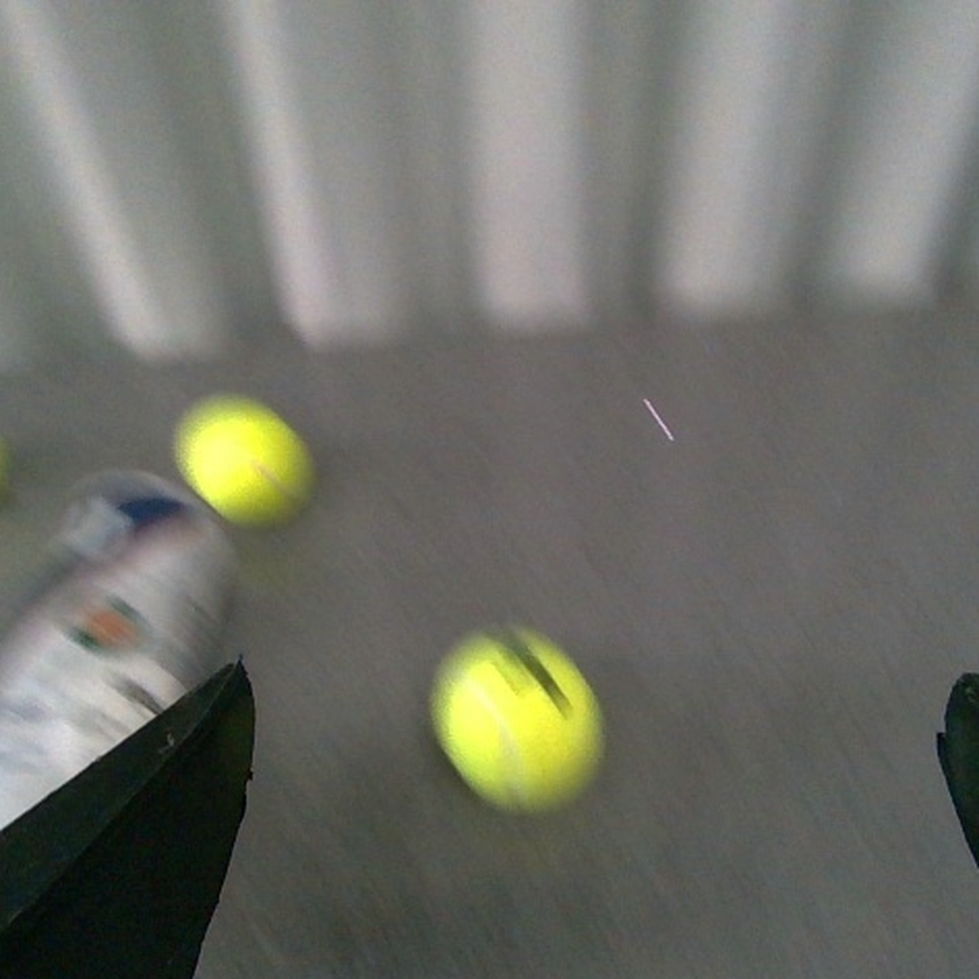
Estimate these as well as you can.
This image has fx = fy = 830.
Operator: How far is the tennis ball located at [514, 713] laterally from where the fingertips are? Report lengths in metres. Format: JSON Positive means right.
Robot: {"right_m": -0.010}
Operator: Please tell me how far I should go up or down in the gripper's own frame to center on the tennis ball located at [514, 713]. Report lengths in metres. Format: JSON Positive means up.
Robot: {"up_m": -0.166}
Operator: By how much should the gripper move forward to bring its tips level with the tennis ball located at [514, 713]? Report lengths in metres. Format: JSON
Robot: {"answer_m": 0.168}
